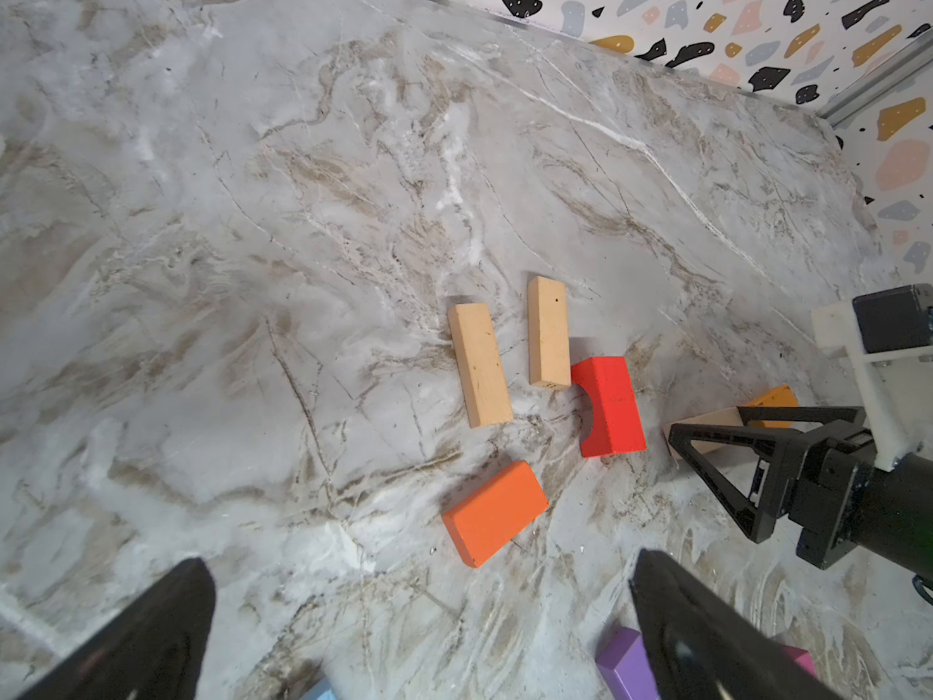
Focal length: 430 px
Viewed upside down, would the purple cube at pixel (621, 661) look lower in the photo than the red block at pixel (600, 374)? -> no
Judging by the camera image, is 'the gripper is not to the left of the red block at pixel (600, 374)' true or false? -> false
